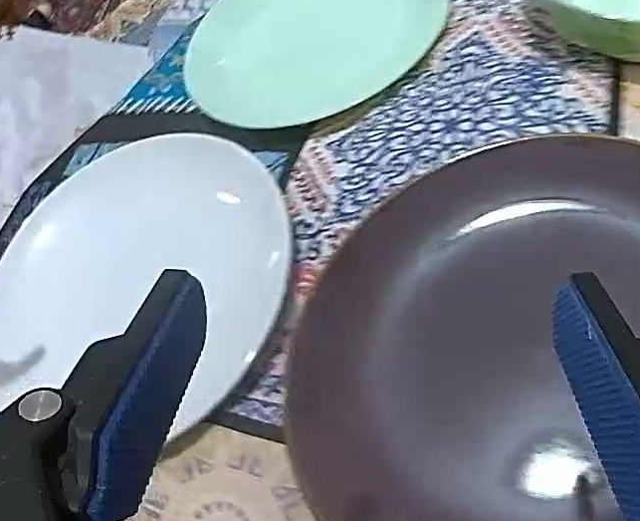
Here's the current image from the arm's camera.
Between the spot at pixel [565, 390] and the spot at pixel [71, 501], the one more in the foreground is the spot at pixel [71, 501].
The depth gap between the spot at pixel [471, 304] and the farther spot at pixel [527, 52] is 6cm.
From the lens, the spot at pixel [446, 449] is about 21cm away.
The distance from the camera to the spot at pixel [242, 416] comes out to 26cm.
In this image, the depth of the spot at pixel [312, 118] is roughly 33cm.
